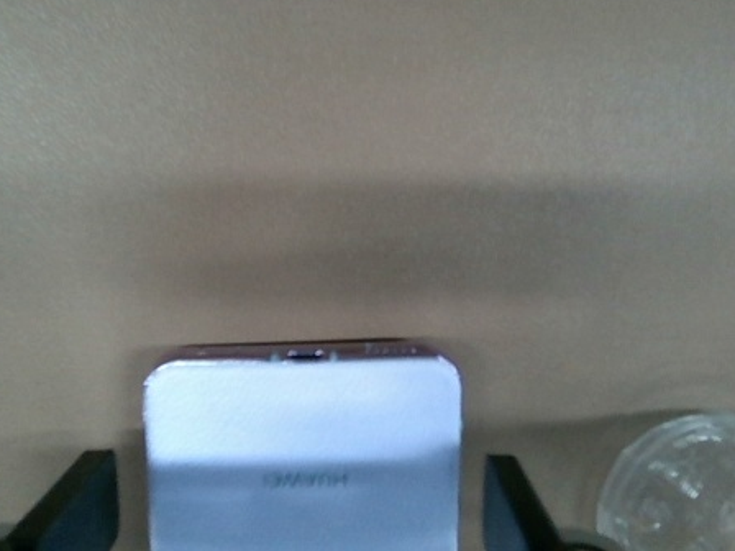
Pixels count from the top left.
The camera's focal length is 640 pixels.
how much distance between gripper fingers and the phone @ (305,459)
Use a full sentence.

Distance from the claw tips to the phone @ (305,459) is estimated at 0.014 m.

